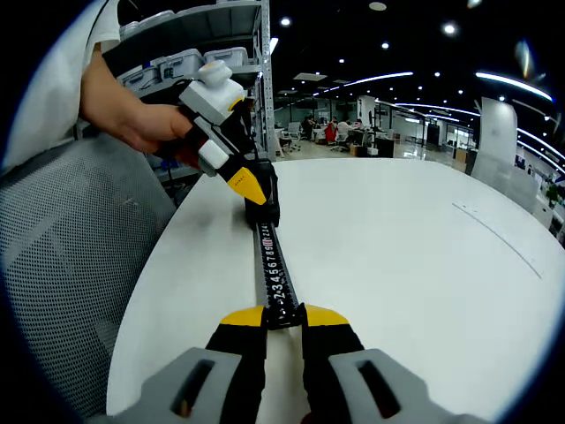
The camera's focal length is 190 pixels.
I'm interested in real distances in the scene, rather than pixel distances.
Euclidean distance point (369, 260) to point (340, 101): 6.74 metres
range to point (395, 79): 3.67 metres
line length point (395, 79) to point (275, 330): 6.39 metres
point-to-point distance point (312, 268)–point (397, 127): 6.67 metres
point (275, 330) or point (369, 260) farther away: point (369, 260)
